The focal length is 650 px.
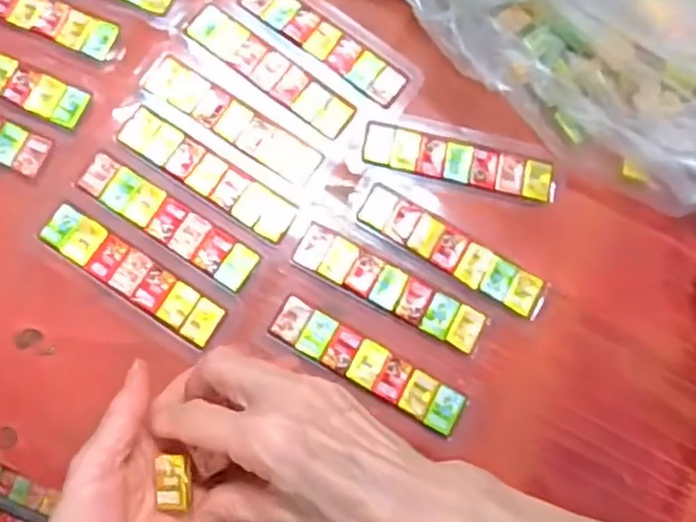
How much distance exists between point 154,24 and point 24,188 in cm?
13.4

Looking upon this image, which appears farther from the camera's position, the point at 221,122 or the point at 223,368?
the point at 221,122

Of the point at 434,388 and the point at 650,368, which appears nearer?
the point at 434,388

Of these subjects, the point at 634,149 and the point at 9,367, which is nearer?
the point at 9,367

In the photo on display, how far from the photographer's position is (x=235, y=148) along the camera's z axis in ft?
1.305

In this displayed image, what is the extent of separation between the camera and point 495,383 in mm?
399

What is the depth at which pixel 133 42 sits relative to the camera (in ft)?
1.317

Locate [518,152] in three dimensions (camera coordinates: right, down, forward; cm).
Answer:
(10.6, -6.9, 42.8)

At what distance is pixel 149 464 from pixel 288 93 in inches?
9.43

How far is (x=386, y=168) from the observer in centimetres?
41.2

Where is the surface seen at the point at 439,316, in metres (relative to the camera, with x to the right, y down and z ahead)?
(0.053, 0.033, 0.397)

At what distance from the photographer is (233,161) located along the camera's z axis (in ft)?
1.297

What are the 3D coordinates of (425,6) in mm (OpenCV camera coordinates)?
(45, -154, 399)

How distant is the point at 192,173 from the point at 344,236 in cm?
10.1

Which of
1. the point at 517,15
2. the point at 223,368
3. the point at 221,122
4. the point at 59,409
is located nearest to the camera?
the point at 223,368

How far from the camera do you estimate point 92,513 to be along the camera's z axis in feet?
0.881

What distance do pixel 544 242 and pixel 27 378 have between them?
0.326 meters

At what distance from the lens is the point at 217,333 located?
1.216 feet

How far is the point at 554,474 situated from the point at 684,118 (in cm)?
22.5

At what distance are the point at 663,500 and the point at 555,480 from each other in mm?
67

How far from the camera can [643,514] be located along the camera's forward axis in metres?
0.403

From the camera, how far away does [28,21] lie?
0.393 metres

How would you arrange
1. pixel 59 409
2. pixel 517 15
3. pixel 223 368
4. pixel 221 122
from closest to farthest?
pixel 223 368 < pixel 59 409 < pixel 221 122 < pixel 517 15
